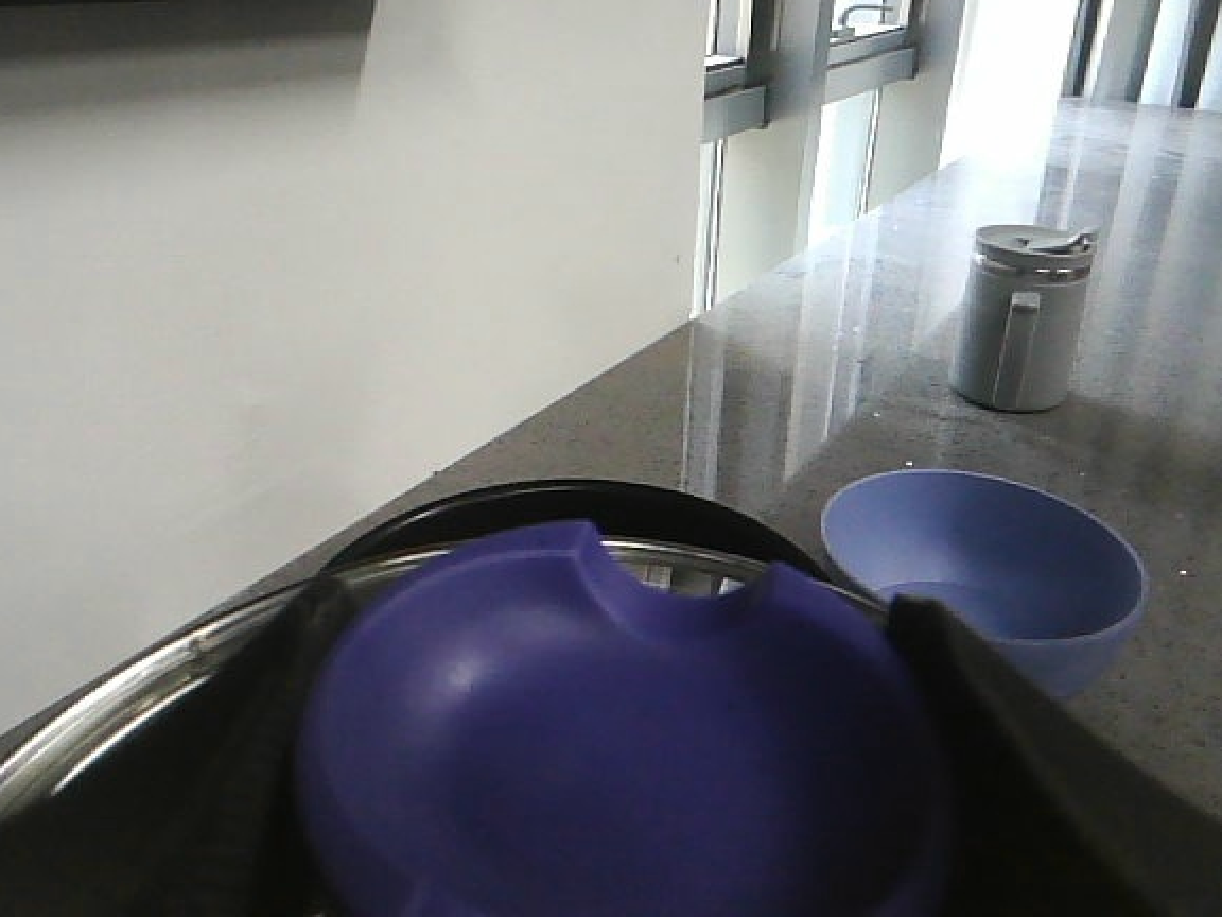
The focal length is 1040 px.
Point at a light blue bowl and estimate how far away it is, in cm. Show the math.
Position in the image: (1023, 565)
Edge pixels: (856, 482), (1128, 635)
Span in pixels = √((1128 - 856)² + (635 - 482)²) = 312 px
Real span ≈ 14.8 cm
Depth = focal length · real span / span in pixels = 1040 · 14.8 / 312 = 49.3 cm
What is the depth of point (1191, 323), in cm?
95.2
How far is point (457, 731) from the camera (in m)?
0.088
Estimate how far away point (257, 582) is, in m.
0.542
